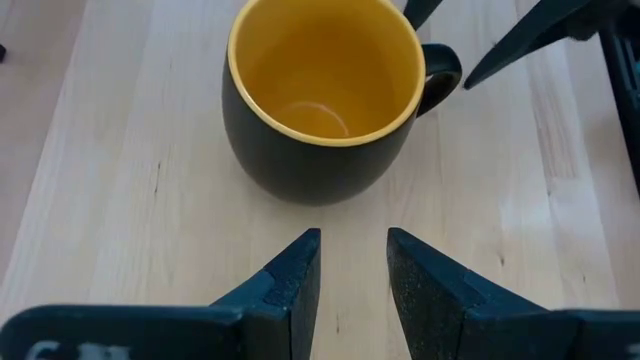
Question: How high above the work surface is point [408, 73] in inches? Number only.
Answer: 3.9

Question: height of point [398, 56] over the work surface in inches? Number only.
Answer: 3.8

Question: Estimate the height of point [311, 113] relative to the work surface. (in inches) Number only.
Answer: 1.2

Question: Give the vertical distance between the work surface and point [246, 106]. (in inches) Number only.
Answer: 4.2

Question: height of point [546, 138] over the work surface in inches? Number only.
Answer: 0.0

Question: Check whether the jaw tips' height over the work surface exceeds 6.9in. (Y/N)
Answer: N

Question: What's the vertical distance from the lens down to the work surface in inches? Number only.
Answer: 8.6

